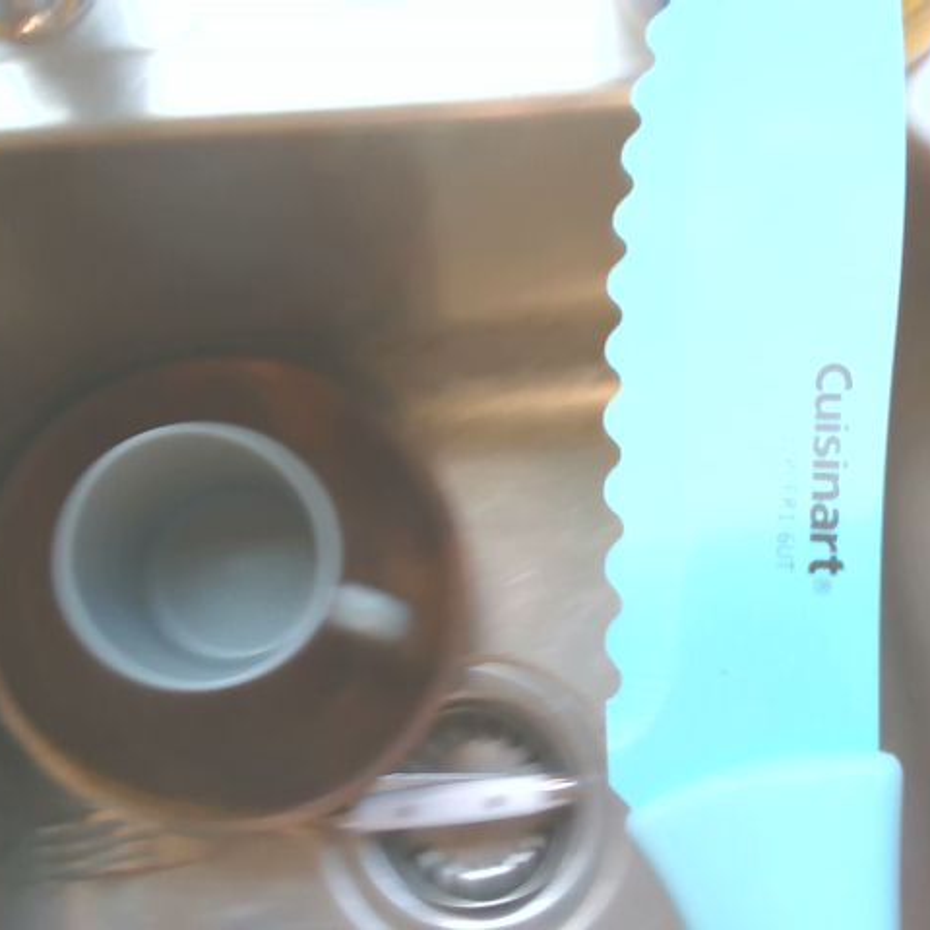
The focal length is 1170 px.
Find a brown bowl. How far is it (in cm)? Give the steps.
Position in the image: (274, 750)
Edges: (213, 820), (233, 361)
Size in the image = sqrt((233 - 213)**2 + (820 - 361)**2) = 459 px
Real size ~ 17.1 cm
Distance = focal length * real size / size in the image = 1170 * 17.1 / 459 = 43.6 cm
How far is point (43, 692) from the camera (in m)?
0.435
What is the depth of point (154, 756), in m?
0.440
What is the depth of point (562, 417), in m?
0.495
